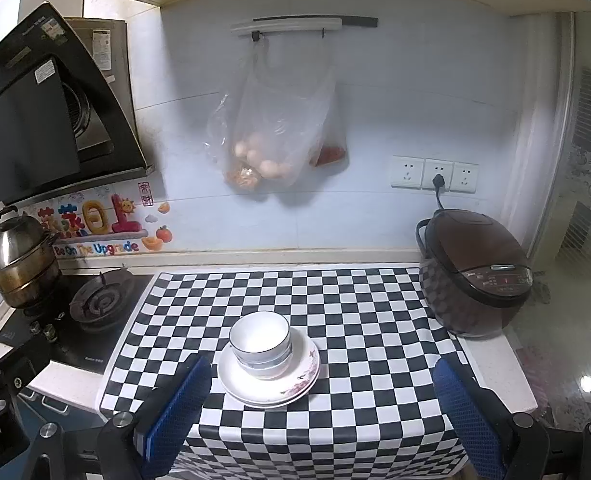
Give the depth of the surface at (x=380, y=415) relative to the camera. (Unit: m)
0.474 meters
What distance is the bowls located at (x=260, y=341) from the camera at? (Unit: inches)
19.5 inches
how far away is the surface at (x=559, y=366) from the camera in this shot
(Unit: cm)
49.0 centimeters
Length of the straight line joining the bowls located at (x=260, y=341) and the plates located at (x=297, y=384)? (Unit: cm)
11.4 centimeters
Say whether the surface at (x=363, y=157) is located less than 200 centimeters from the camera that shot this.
Yes
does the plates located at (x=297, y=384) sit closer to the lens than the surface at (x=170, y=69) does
Yes
